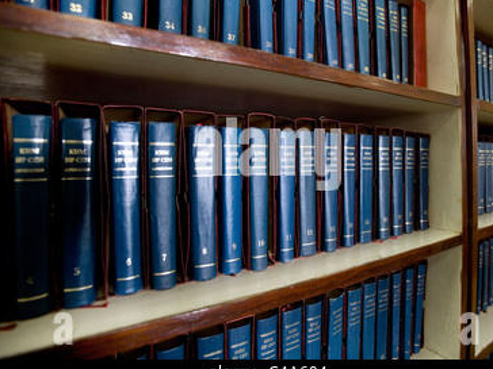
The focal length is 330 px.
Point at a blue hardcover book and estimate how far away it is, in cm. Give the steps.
Location: (31, 212)
Endpoints: (31, 115), (31, 315)
Size in the image = 315 - 115 = 200 px
Real size: about 22.0 cm
Depth = focal length * real size / size in the image = 330 * 22.0 / 200 = 36.3 cm
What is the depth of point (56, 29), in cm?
32.6
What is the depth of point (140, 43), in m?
0.360
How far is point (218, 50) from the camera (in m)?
0.403
